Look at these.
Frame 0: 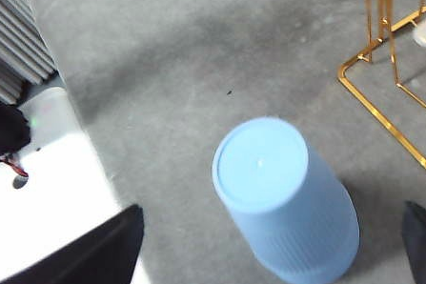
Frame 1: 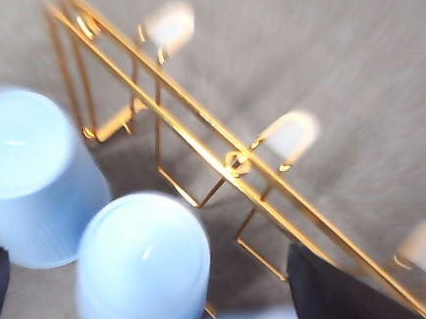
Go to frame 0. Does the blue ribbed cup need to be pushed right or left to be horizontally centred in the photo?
Left.
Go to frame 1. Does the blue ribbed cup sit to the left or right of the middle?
Left.
